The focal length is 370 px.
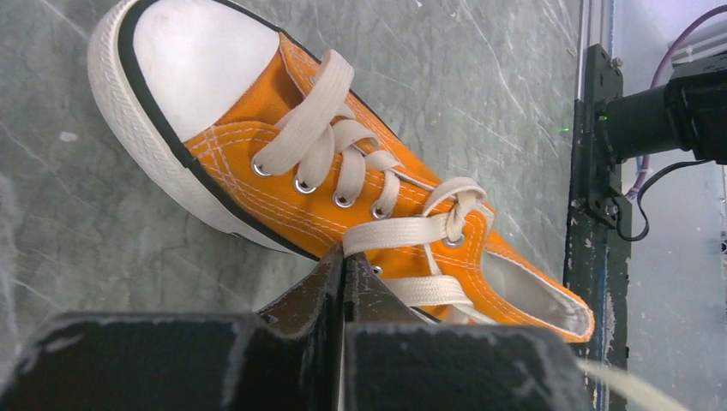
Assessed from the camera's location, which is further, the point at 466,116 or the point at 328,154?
the point at 466,116

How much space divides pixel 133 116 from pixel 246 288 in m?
0.08

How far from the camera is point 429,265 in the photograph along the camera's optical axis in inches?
5.81

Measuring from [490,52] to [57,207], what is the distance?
30.0 cm

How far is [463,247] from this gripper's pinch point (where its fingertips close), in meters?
0.05

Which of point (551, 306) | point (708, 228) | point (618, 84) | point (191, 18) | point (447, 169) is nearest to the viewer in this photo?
point (191, 18)

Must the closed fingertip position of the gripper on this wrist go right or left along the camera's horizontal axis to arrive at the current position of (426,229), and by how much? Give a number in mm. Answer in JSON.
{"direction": "right", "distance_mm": 30}

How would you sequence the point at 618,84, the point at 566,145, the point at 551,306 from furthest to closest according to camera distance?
the point at 618,84, the point at 566,145, the point at 551,306

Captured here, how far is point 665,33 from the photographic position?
1.900 feet

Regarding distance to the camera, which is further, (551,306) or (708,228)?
(708,228)

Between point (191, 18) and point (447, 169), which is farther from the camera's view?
point (447, 169)

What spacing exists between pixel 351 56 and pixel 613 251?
0.34 metres

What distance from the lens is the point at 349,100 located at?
167 millimetres

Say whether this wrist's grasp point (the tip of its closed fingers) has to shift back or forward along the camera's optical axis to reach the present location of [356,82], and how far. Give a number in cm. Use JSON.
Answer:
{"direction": "forward", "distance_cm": 6.7}

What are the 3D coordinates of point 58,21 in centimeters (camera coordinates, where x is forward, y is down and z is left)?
(13.8, -7.0, 11.4)

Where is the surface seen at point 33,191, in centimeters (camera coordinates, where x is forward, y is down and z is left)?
(12.8, -0.6, 11.5)

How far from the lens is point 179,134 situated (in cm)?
12.1

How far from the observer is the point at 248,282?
0.17 m

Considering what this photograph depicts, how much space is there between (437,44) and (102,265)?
0.785 ft

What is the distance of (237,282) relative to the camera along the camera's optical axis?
0.16 meters

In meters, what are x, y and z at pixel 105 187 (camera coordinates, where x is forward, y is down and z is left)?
(0.140, -0.008, 0.098)

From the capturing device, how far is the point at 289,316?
3.10 inches

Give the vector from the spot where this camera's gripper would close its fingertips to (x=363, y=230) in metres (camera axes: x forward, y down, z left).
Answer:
(-0.018, -0.009, -0.006)

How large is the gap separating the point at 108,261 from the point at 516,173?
0.908 feet

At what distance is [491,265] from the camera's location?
18.3 centimetres

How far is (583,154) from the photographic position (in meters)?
0.36

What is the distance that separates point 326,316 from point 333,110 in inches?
2.97
